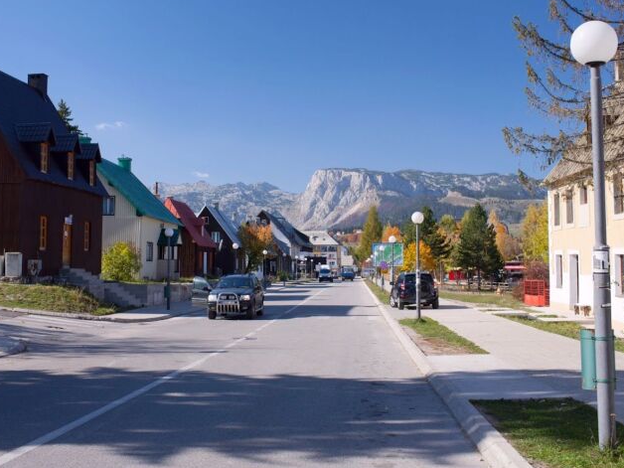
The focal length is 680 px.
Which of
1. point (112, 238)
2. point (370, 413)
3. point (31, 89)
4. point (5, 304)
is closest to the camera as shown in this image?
point (370, 413)

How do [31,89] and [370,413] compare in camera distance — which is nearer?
[370,413]

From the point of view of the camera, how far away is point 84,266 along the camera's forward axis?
113ft

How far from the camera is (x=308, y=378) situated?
12.1m

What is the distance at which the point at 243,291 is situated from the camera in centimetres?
2627

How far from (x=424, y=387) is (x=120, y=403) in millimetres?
4972

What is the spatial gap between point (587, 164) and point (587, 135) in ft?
2.73

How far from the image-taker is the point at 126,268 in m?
36.3

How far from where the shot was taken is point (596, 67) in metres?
7.09

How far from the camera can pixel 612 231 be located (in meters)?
26.5

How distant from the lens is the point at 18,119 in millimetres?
30375

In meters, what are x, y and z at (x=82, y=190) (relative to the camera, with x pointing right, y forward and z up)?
(-11.34, 33.34, 2.16)

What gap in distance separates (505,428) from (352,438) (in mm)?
1693

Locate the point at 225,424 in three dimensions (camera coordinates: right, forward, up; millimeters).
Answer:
(-1034, 8129, -2263)

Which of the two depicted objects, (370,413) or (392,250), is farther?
(392,250)

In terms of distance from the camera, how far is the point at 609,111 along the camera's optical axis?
16.5m

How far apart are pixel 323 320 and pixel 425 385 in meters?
14.9

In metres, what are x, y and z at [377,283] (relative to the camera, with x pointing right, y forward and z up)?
(7.46, 79.25, -5.71)

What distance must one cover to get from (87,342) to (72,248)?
634 inches

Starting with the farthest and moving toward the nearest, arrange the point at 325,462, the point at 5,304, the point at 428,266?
1. the point at 428,266
2. the point at 5,304
3. the point at 325,462

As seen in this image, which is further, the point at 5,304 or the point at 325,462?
the point at 5,304

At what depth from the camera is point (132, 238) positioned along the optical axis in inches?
1716

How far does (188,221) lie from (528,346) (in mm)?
46437
